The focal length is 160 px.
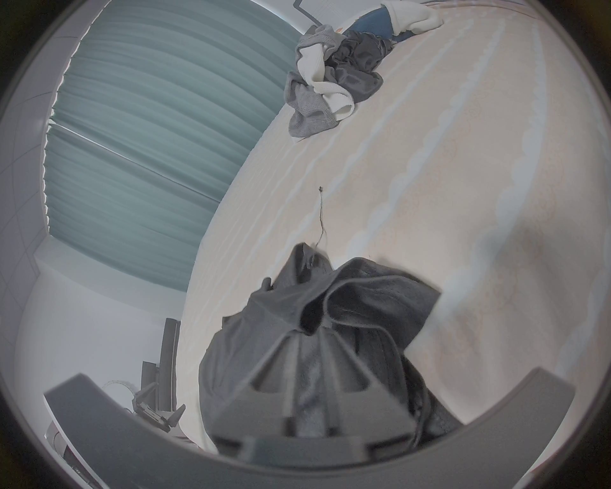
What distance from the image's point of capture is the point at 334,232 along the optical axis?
0.15 m

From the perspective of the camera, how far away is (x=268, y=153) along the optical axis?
0.51 meters

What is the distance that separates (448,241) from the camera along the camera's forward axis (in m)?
0.08

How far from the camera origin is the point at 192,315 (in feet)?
1.94

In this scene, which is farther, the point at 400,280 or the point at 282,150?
the point at 282,150

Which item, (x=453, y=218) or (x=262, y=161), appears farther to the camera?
(x=262, y=161)

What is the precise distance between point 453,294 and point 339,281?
0.216 ft

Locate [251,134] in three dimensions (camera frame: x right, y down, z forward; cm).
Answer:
(-46.1, -94.9, 122.9)

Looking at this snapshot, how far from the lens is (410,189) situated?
0.11 m

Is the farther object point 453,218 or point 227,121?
point 227,121

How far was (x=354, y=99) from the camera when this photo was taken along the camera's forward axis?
0.675 feet

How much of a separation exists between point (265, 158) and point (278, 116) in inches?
22.23

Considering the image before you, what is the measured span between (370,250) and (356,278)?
1.50 inches

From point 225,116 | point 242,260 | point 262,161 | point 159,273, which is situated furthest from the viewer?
point 159,273

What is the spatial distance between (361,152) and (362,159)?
13mm

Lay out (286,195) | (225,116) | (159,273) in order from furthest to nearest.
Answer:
(159,273), (225,116), (286,195)

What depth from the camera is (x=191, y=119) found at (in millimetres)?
984

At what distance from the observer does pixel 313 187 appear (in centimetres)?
21.0

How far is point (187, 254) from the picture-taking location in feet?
5.79

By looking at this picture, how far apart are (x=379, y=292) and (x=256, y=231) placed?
26.4 cm

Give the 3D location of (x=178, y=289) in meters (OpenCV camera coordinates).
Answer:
(-1.898, 0.665, 2.047)

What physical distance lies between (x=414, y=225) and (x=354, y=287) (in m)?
0.06

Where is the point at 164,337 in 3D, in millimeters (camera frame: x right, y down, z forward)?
(-1817, 1193, 1547)
